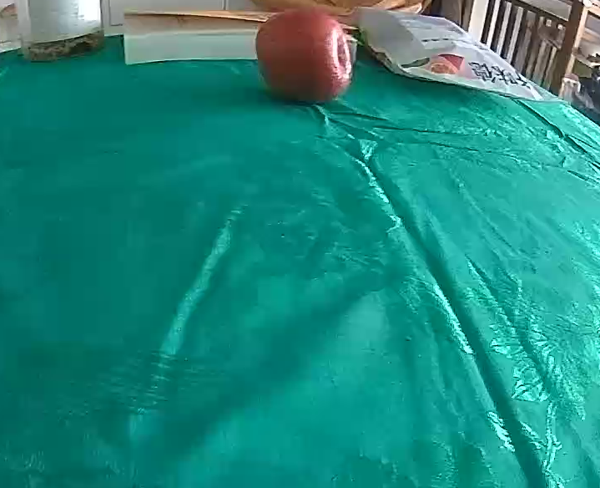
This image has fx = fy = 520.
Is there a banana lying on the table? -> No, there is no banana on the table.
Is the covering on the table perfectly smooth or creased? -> Creased
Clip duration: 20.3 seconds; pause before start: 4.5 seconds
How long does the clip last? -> 20.3 seconds
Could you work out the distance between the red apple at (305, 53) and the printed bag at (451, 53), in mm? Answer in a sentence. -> distance from the red apple at (305, 53) to the printed bag at (451, 53) is roughly 183 mm
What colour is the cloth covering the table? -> The cloth is a bright teal green.
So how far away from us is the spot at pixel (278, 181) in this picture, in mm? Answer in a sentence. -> The camera depth at the spot at pixel (278, 181) is 252 mm.
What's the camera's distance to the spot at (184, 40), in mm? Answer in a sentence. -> In camera coordinates, the spot at (184, 40) has a depth of 414 mm.
